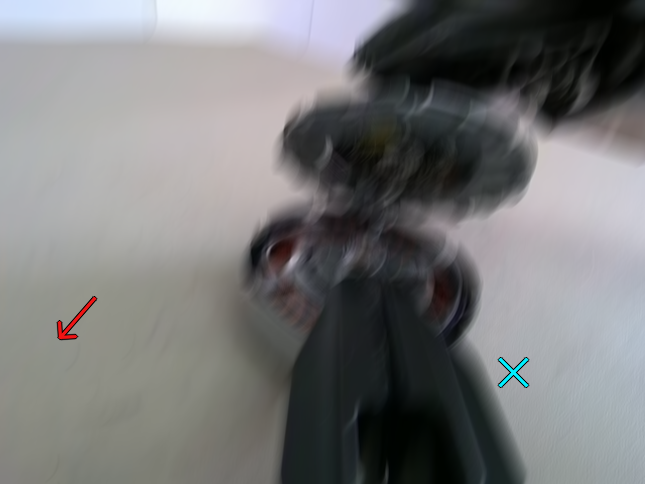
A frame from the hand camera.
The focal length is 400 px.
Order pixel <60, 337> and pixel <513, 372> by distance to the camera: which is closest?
Pixel <60, 337>

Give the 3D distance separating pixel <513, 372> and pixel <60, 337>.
18.6 cm

